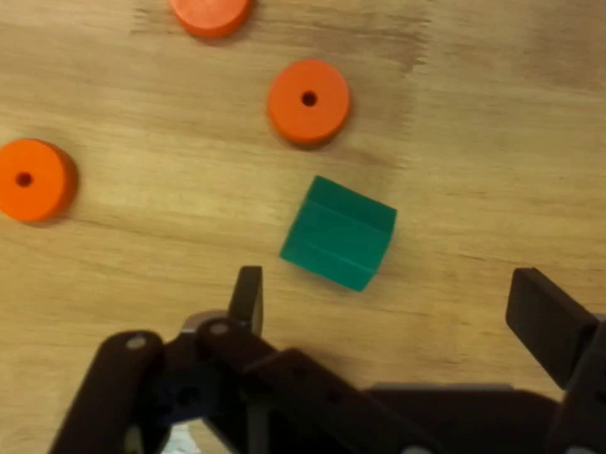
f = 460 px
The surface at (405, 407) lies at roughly 9 centimeters from the camera.
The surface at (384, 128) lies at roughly 22 centimeters from the camera.
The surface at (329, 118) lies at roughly 21 centimeters from the camera.
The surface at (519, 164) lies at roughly 22 centimeters from the camera.
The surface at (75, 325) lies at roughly 22 centimeters from the camera.
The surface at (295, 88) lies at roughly 21 centimeters from the camera.
